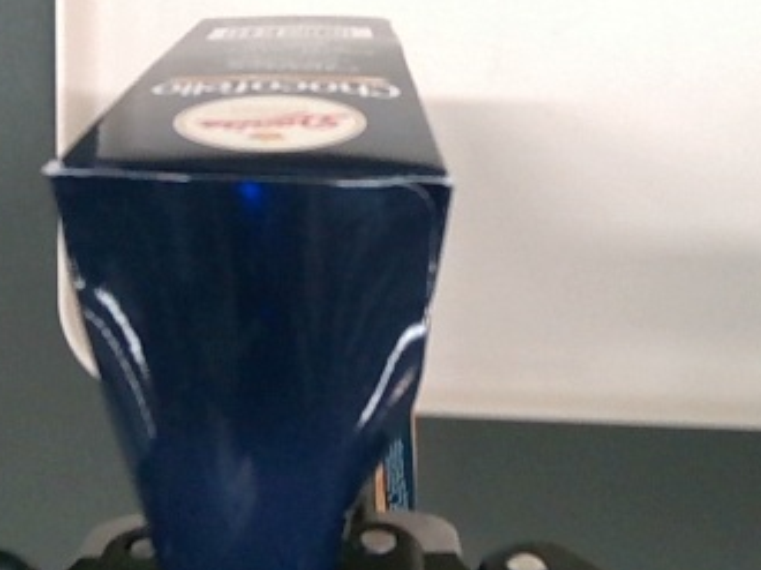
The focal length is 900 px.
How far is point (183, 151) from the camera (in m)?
0.081
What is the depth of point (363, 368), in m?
0.082
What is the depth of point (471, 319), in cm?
29.0
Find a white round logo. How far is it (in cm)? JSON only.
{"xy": [254, 125], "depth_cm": 9.0}
